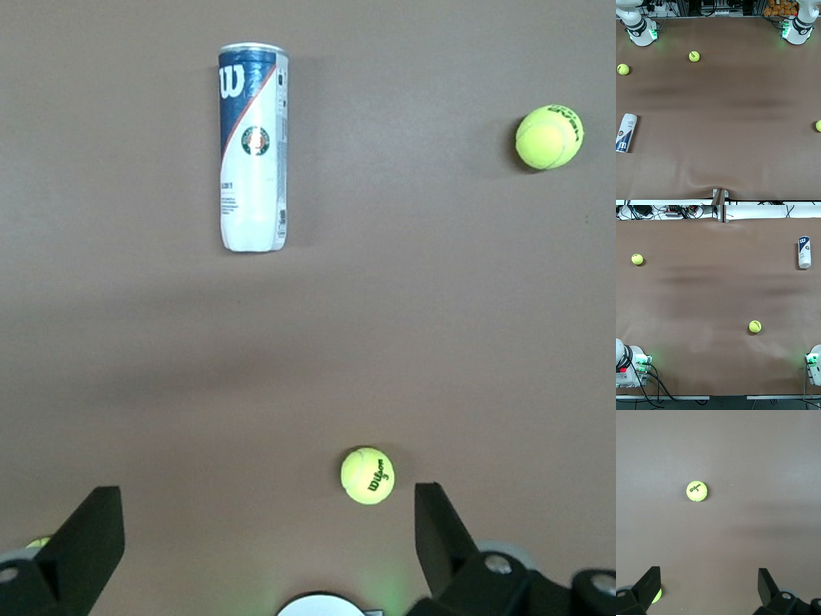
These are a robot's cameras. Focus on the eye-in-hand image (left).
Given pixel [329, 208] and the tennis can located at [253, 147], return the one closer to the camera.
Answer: The tennis can located at [253, 147]
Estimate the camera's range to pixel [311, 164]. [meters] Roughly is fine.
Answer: 0.59m
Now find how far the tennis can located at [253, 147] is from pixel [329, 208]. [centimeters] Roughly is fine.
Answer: 13cm
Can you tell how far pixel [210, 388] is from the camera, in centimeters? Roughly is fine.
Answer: 65cm
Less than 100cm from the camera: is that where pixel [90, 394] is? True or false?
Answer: True
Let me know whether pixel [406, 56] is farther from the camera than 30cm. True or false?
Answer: True
